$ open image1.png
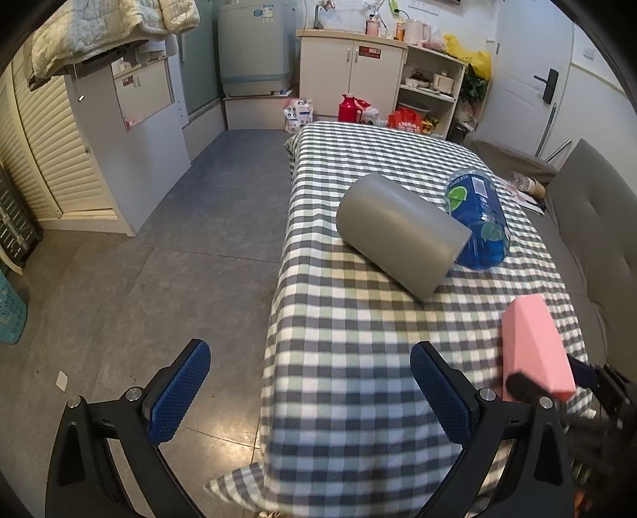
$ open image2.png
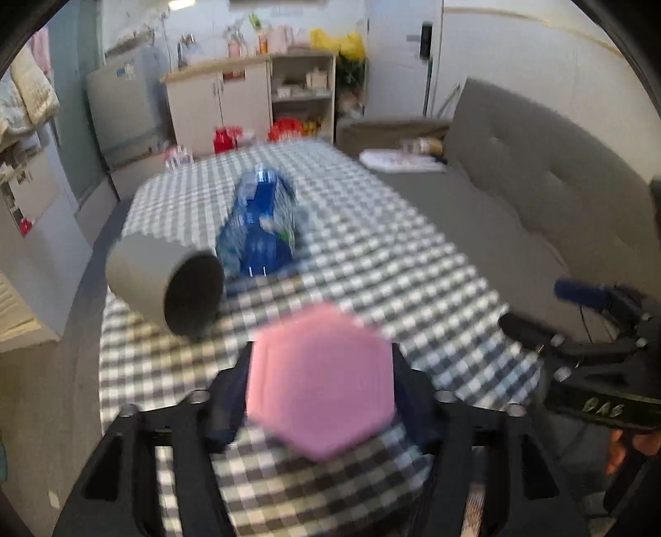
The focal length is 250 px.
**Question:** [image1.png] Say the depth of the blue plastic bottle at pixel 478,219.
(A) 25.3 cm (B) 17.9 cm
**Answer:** B

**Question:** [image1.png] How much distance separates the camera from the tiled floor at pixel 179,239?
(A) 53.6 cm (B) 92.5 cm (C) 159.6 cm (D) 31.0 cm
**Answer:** B

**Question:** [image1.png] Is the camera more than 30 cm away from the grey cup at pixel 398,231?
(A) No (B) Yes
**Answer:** A

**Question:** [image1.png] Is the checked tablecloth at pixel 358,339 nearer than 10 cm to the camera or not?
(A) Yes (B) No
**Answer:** B

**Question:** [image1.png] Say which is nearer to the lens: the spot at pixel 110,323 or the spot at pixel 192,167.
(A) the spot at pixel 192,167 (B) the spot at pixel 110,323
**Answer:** B

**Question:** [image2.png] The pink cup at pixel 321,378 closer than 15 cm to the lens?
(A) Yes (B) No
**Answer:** A

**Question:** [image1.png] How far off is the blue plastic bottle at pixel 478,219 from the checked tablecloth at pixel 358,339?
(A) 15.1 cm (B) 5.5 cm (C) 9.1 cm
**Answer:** A

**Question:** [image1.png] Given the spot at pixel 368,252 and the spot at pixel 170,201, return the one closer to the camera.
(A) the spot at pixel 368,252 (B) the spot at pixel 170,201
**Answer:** A

